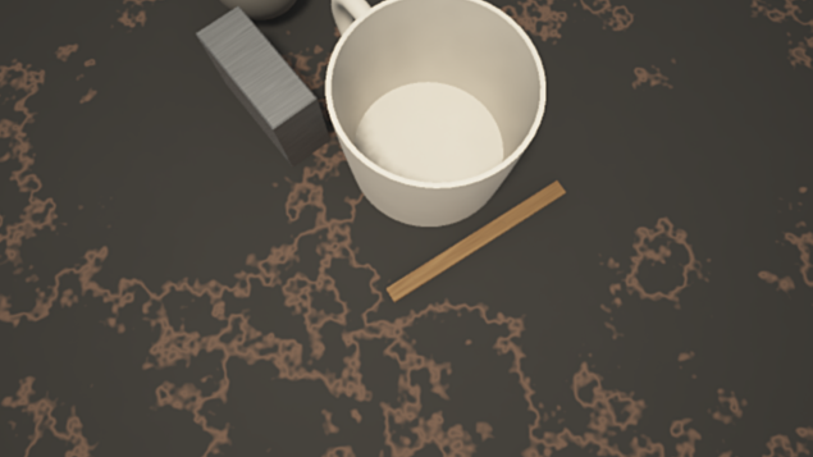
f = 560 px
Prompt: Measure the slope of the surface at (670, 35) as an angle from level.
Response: approx. 0 degrees

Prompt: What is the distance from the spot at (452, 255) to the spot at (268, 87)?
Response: approx. 5 inches

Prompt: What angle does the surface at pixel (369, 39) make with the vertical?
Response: approx. 2 degrees

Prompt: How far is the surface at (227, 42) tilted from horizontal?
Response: approx. 0 degrees

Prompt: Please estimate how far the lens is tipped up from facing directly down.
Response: approx. 14 degrees

